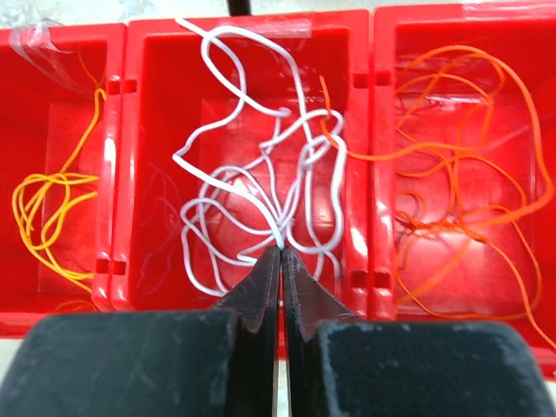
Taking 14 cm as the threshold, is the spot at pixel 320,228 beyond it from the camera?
yes

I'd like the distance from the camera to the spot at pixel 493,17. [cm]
14.8 cm

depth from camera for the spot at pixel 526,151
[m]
0.214 m

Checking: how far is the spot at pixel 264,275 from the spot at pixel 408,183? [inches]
6.0 in

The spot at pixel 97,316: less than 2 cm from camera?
no

